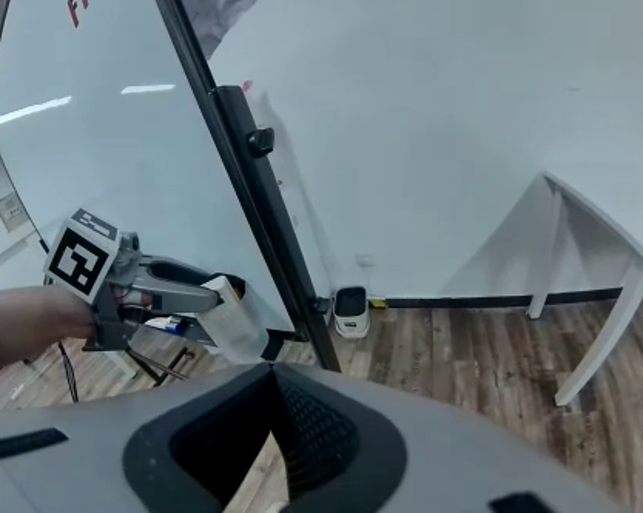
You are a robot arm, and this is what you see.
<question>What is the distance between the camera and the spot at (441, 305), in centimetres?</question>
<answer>131.3cm.</answer>
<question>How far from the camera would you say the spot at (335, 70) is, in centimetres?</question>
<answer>Maybe 81.0cm.</answer>
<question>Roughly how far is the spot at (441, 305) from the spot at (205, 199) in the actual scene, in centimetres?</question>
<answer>approx 140.2cm</answer>
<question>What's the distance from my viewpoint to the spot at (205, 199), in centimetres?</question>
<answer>It's about 24.1cm away.</answer>
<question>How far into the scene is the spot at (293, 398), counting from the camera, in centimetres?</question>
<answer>Maybe 8.6cm.</answer>
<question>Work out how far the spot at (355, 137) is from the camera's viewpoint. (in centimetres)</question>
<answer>Looks like 95.5cm.</answer>
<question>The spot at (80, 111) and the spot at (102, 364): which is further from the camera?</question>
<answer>The spot at (102, 364).</answer>
